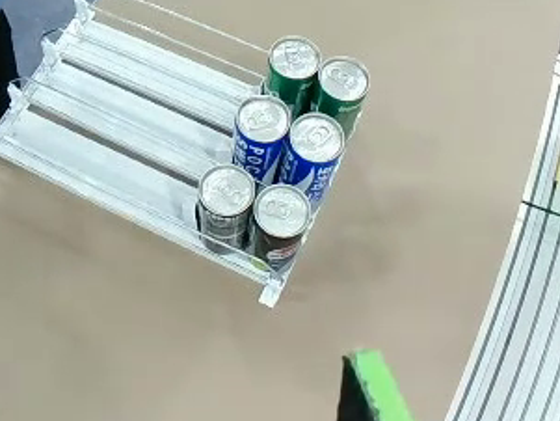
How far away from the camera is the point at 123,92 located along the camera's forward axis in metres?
0.76

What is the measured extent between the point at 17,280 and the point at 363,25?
1.744 feet

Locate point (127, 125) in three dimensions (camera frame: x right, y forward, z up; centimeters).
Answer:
(-17.3, 74.7, 9.6)

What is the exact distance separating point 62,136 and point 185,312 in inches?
9.68

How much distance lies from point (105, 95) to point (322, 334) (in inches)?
14.51

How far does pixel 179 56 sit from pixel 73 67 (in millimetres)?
130

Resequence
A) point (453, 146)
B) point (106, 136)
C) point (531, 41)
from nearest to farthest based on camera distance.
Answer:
1. point (106, 136)
2. point (453, 146)
3. point (531, 41)

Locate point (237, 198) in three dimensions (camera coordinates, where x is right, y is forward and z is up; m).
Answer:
(-0.038, 0.603, 0.011)

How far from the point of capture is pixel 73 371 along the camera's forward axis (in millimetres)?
645

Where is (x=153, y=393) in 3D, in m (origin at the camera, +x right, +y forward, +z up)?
(-0.122, 0.649, -0.185)

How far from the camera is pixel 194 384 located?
659 mm

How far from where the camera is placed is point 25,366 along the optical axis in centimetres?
64.0

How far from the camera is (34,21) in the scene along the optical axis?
186.4 cm

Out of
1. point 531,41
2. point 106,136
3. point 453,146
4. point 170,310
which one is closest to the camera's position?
point 170,310

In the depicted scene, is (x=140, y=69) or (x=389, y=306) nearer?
(x=389, y=306)

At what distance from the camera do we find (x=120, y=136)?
0.74 metres

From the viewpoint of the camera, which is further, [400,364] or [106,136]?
[106,136]

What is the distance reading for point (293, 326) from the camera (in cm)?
69.4

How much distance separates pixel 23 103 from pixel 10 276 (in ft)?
0.69

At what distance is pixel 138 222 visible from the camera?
706 millimetres

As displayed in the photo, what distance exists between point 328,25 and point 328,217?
0.26 meters

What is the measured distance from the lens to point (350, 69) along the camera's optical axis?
0.65 metres
